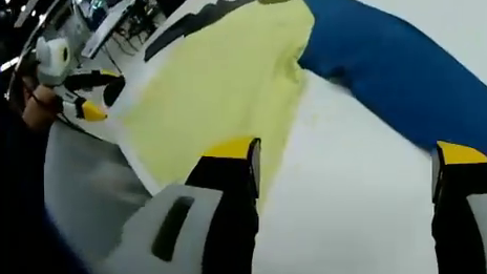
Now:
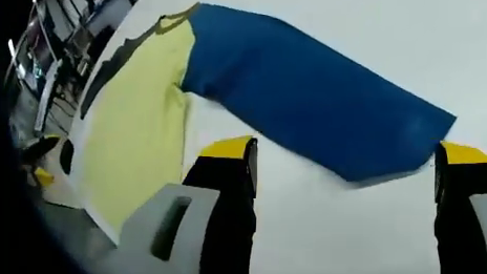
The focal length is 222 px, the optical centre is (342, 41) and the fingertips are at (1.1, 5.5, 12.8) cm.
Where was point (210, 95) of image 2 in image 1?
[335, 78]
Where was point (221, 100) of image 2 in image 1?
[348, 85]
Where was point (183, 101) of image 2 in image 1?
[299, 77]
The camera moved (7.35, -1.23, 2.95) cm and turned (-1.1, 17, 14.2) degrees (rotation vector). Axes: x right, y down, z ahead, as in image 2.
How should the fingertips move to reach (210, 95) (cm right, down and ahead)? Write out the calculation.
Same point in image 1: (335, 78)
Lens distortion: too large to triangulate
Depth ≈ 21.3 cm
Right of the camera ≈ -14.9 cm
Down from the camera ≈ 6.1 cm
Offset = (right, down, depth) − fingertips = (-14.9, 6.1, 21.3) − (1.1, 5.5, 12.8) = (-16.0, 0.6, 8.5) cm
Between the fingers? no
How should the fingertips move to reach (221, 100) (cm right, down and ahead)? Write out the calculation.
Same point in image 1: (348, 85)
Lens distortion: too large to triangulate
Depth ≈ 20.5 cm
Right of the camera ≈ -12.8 cm
Down from the camera ≈ 6.3 cm
Offset = (right, down, depth) − fingertips = (-12.8, 6.3, 20.5) − (1.1, 5.5, 12.8) = (-13.9, 0.8, 7.7) cm
Between the fingers? no
